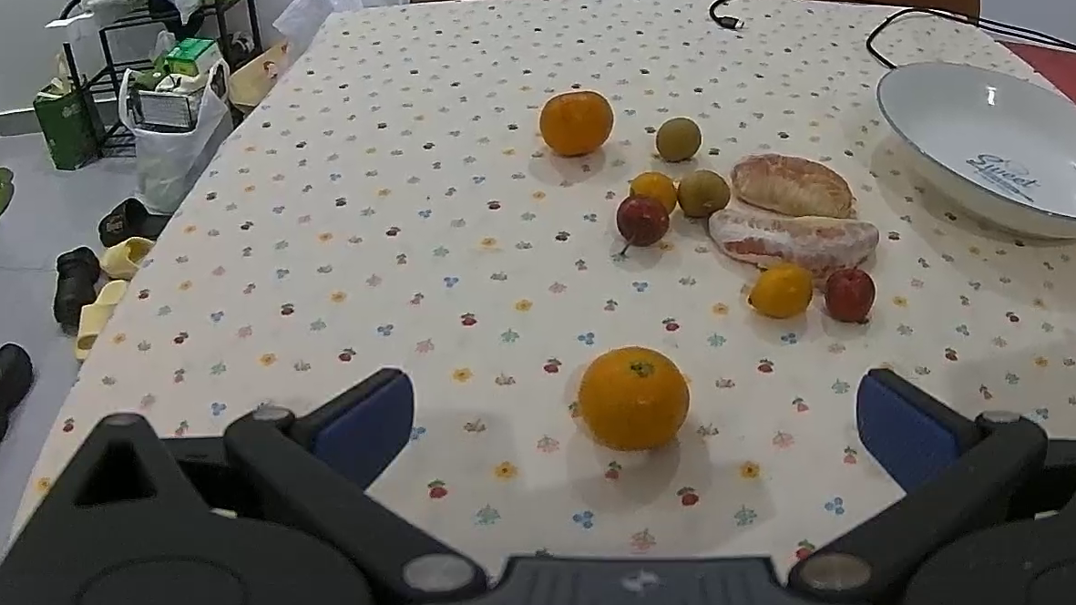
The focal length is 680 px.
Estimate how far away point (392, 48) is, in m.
0.541
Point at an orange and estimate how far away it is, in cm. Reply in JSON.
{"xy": [633, 399], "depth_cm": 22.7}
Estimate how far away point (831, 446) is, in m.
0.244
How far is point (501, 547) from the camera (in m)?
0.206
